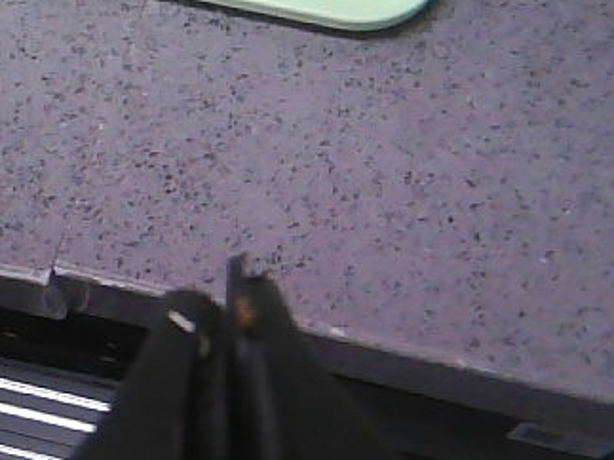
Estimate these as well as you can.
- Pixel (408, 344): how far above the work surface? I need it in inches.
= 0.0
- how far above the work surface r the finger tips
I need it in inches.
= 7.1
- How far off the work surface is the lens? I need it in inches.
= 11.6
